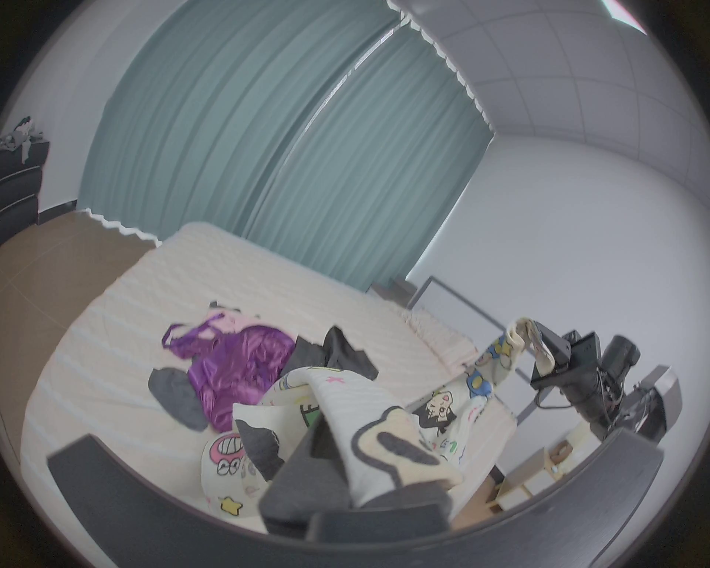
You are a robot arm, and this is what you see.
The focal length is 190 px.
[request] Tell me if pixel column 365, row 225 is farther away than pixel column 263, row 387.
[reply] Yes.
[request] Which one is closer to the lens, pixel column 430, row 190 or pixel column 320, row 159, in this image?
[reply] pixel column 320, row 159
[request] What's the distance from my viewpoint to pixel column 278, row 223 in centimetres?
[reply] 138
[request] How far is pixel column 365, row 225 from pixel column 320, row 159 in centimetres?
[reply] 67
